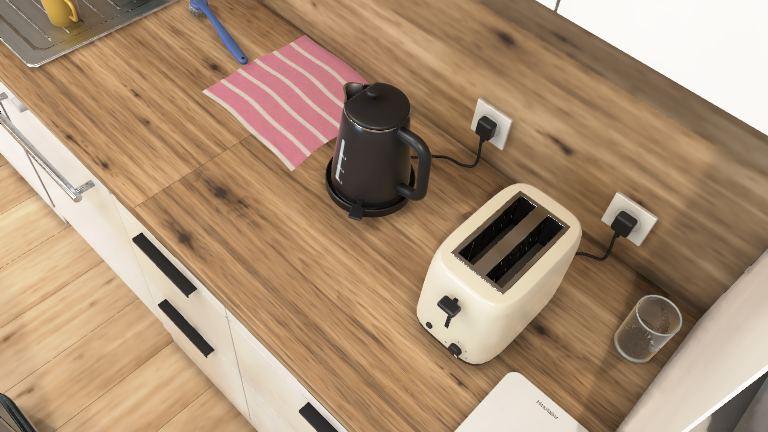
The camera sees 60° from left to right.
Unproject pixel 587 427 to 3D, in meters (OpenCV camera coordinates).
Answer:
(0.331, 0.344, 1.088)

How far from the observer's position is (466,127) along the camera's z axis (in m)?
1.397

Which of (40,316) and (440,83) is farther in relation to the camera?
(40,316)

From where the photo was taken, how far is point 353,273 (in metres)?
1.228

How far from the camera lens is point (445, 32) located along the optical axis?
128.4 centimetres

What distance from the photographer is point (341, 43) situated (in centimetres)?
154.3

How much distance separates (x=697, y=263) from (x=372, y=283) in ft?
1.873

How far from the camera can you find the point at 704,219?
1.102 meters

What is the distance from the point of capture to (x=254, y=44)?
1.584 meters

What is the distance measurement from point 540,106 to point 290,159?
1.675 ft

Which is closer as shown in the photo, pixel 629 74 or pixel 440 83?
pixel 629 74

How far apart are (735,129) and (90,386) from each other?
5.964 feet

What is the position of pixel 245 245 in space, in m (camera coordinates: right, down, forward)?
(-0.258, 0.055, 1.245)

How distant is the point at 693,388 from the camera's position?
674 millimetres

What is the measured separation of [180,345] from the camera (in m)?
2.049

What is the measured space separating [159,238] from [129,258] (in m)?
0.581

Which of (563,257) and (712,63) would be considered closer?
(712,63)

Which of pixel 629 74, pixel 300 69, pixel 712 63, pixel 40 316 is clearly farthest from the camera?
pixel 40 316

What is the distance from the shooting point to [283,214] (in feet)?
4.248

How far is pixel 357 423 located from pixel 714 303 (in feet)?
2.216

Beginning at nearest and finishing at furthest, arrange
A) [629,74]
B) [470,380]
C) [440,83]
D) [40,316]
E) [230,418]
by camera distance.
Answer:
[629,74]
[470,380]
[440,83]
[230,418]
[40,316]

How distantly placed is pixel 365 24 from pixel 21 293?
4.838 ft

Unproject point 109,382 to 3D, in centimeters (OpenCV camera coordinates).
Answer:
(-81.6, 49.5, 198.8)
